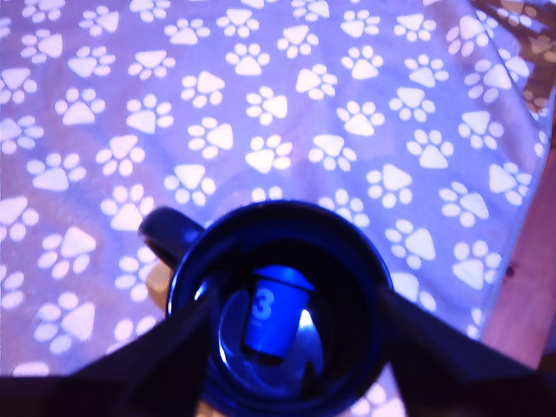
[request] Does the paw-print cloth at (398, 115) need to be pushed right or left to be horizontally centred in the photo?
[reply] left
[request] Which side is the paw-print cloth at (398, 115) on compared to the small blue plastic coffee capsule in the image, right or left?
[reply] right
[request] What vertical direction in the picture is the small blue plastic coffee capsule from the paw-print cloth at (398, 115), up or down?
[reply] down
